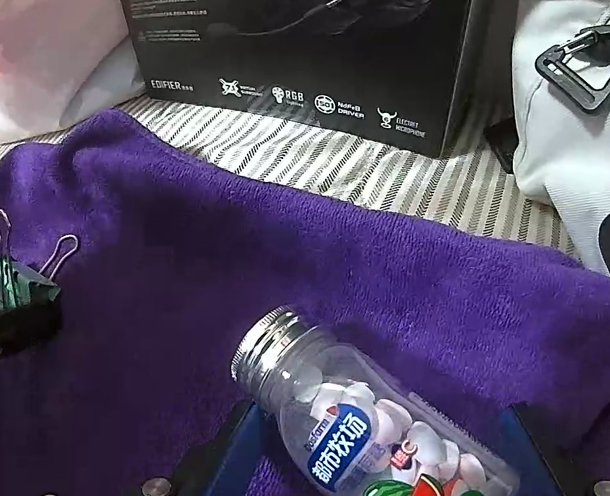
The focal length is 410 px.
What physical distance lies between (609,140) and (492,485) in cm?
11.6

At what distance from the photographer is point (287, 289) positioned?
0.482 feet

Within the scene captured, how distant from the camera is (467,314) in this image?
0.119 metres

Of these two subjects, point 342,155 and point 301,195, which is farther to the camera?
point 342,155

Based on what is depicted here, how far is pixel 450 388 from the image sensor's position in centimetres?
11.7

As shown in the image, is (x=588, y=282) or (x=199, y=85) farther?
(x=199, y=85)

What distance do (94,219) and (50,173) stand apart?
38mm

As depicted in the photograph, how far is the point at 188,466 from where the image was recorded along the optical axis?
0.077 meters

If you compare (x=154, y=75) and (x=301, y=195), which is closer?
(x=301, y=195)

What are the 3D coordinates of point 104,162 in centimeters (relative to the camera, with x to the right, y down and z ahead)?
(-9.5, -4.2, 17.1)

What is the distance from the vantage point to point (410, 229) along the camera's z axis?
124mm

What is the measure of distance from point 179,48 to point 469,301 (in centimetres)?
21.7

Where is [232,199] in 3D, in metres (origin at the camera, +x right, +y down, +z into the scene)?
(-0.026, -0.018, 0.145)

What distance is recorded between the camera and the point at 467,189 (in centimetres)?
18.4

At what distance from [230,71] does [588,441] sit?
242mm

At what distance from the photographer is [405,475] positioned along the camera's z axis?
0.252ft

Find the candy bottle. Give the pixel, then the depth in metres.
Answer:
(373, 442), 0.082 metres

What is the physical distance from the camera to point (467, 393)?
115 mm
